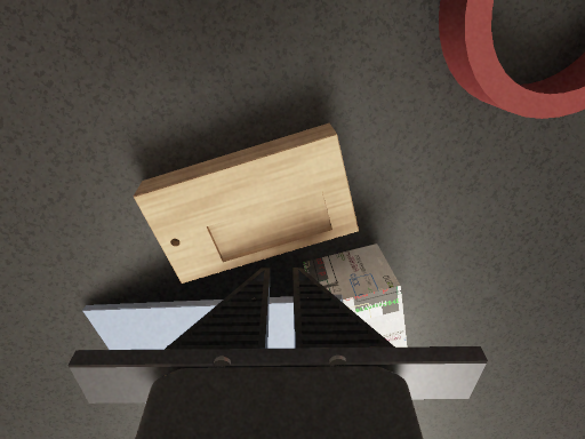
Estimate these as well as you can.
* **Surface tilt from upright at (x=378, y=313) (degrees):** 90 deg
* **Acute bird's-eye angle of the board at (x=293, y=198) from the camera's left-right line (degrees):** 16 deg
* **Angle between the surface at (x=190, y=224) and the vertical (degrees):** 90 deg
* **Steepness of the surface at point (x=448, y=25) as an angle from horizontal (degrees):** 90 deg
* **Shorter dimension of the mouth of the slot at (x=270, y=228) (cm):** 2.3 centimetres
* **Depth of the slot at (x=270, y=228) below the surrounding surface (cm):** 0.3 centimetres
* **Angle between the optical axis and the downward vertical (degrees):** 30 deg
